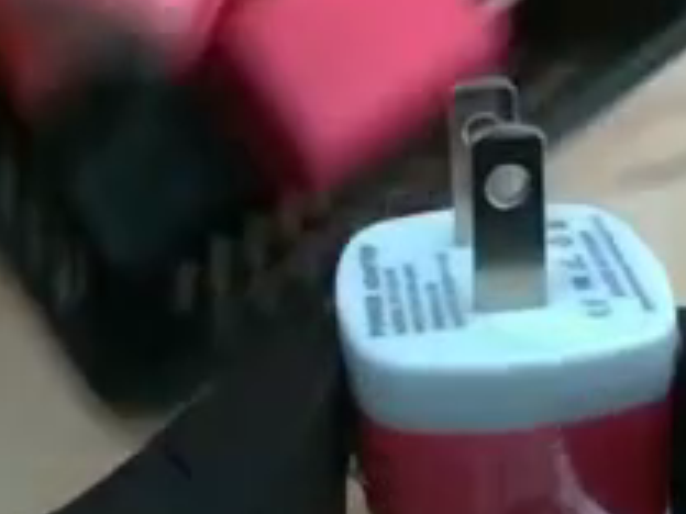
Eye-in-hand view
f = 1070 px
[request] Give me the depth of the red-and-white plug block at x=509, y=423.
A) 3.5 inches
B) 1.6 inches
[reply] A
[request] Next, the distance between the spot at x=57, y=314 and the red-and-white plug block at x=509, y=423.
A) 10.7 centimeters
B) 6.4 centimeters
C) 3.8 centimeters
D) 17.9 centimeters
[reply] B
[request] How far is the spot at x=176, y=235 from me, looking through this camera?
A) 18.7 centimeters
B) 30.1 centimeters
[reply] A
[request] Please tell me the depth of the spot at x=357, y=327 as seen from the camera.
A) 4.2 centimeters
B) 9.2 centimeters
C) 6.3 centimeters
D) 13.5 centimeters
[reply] B
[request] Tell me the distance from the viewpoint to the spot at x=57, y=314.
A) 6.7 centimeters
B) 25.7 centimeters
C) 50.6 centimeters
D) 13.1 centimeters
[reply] D
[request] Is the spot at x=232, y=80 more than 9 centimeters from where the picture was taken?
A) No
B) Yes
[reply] B
